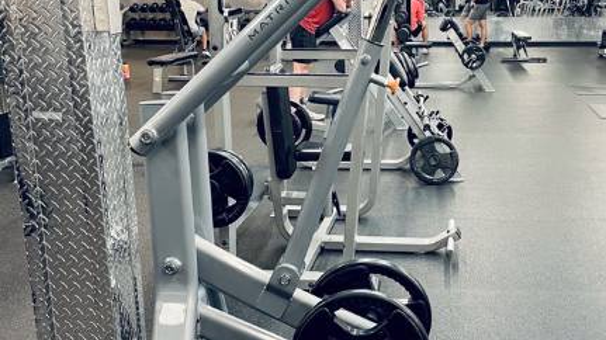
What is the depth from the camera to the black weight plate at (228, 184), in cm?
225.4
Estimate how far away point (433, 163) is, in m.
4.074
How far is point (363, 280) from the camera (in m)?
1.658
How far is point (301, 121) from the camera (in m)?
3.521
